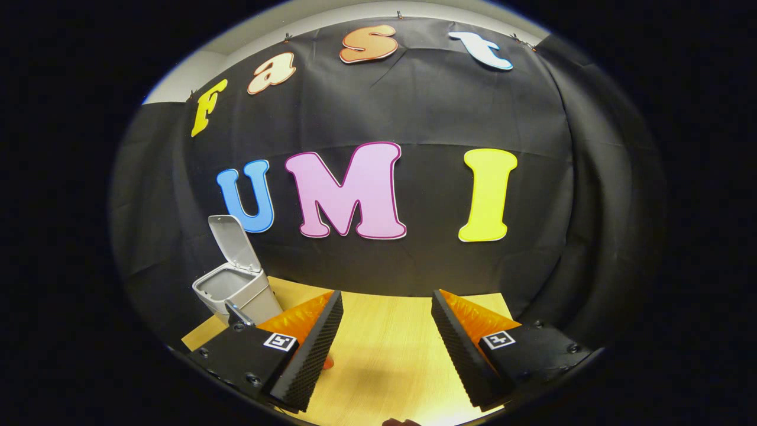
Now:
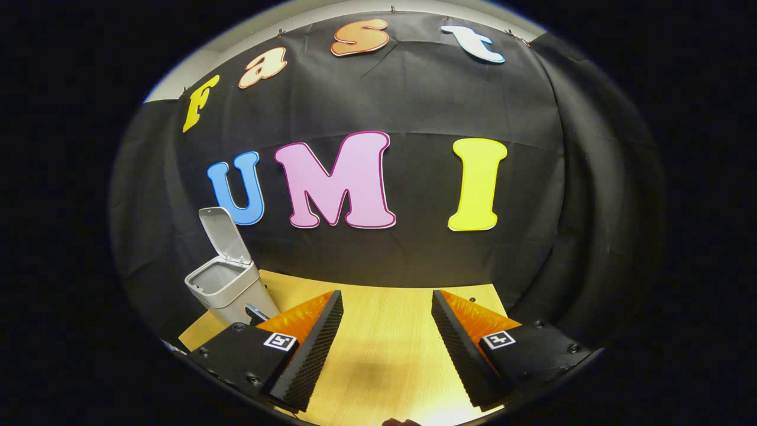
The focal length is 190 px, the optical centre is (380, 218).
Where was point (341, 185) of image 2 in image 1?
[352, 196]
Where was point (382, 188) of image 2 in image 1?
[393, 199]
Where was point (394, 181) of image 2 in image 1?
[405, 192]
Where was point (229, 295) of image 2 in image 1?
[238, 302]
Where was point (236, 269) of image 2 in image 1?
[246, 276]
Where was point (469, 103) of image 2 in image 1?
[479, 113]
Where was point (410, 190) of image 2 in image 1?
[421, 201]
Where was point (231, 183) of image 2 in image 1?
[241, 190]
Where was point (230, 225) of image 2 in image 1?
[240, 232]
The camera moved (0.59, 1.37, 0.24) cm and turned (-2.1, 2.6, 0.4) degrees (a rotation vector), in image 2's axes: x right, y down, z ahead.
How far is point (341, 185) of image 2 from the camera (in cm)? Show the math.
Match in image 1: (352, 196)
Lens distortion: small
Without the rotation = (352, 196) rotated by (2.1, -2.6, -0.4) degrees = (343, 189)
Disparity in y = 189 - 185 = 4 px, too small to triangulate
Estimated depth: about 49.5 cm
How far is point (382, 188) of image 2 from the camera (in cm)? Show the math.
Match in image 1: (393, 199)
Lens distortion: small
Without the rotation = (393, 199) rotated by (2.1, -2.6, -0.4) degrees = (384, 192)
Disparity in y = 192 - 188 = 4 px, too small to triangulate
Estimated depth: about 48.8 cm
